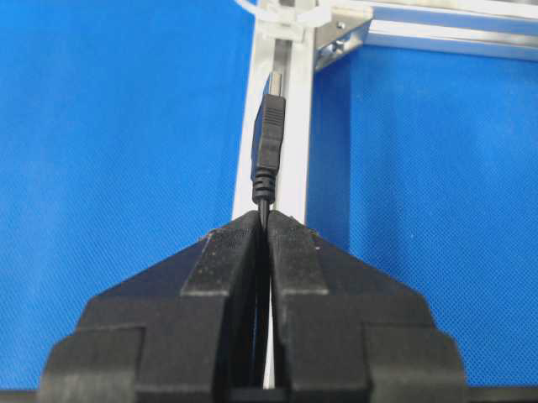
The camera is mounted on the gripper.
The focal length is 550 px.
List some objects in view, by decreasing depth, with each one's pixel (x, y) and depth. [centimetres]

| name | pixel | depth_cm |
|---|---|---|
| white plastic rail frame | [508, 28] | 27.9 |
| metal bracket | [348, 29] | 26.8 |

